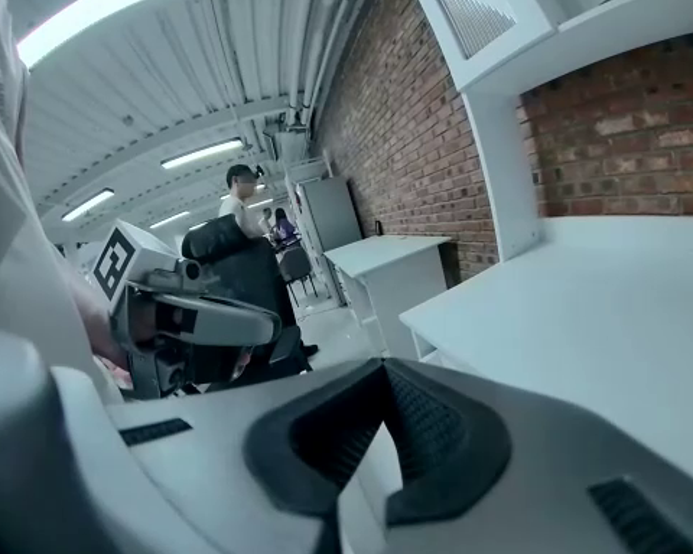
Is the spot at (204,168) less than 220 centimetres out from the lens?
Nope

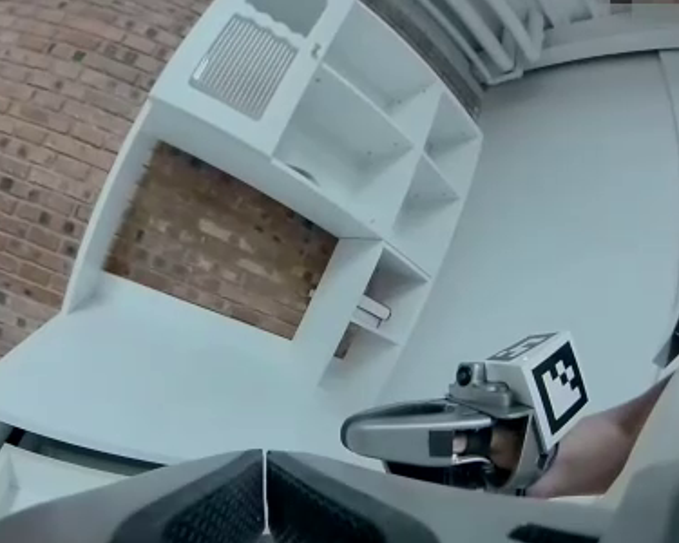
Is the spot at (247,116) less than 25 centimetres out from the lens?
Nope

